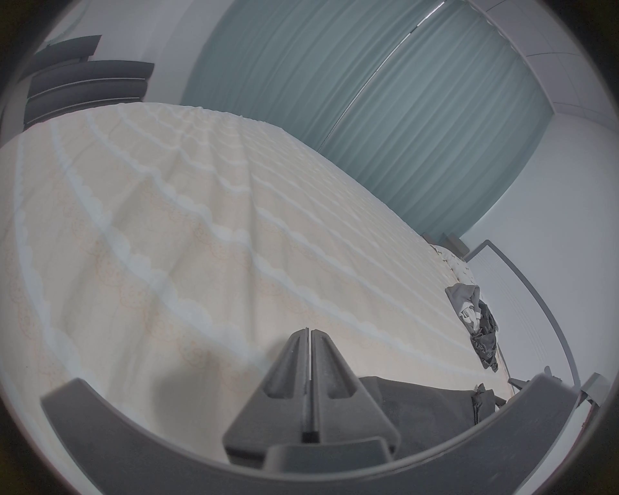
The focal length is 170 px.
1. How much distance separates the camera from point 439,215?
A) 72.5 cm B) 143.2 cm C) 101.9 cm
B
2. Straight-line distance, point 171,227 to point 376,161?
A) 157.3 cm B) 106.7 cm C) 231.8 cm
A
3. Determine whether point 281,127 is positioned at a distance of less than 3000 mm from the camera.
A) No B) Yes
B
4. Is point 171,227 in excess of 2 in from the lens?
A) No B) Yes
B
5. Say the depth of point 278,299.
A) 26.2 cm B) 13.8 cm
B
